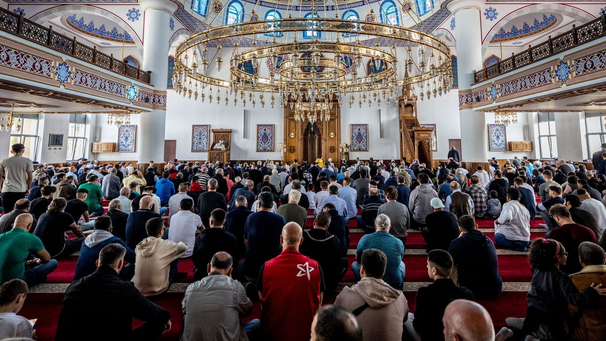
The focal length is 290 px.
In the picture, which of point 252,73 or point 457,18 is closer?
point 457,18

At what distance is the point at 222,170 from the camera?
6.41 metres

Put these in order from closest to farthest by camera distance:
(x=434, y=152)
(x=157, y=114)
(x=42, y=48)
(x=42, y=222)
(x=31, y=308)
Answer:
(x=31, y=308), (x=42, y=222), (x=42, y=48), (x=157, y=114), (x=434, y=152)

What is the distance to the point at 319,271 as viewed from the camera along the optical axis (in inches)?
69.2

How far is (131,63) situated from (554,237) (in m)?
16.1

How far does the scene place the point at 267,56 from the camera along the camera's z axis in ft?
18.6

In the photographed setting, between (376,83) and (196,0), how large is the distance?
8.14 m

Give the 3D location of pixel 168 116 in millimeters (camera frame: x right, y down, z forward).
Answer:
(-6343, -2536, 13711)

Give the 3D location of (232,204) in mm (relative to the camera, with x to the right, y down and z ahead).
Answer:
(-1139, 548, 4699)

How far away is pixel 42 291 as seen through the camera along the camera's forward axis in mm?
2697

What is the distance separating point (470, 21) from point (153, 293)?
11283 mm

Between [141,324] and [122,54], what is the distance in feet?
46.4

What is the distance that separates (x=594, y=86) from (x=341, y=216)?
594 cm

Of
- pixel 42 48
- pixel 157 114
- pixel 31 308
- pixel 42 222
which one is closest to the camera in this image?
pixel 31 308

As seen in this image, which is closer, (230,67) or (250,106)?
(230,67)

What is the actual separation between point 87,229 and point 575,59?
948 cm

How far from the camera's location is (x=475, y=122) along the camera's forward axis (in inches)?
365

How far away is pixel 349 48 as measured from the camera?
5156mm

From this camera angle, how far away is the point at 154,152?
9.40 m

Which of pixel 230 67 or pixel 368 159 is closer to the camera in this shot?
pixel 230 67

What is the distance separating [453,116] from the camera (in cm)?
1339

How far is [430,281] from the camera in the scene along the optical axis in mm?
2939

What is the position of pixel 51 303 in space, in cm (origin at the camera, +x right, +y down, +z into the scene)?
(-216, 114, 250)
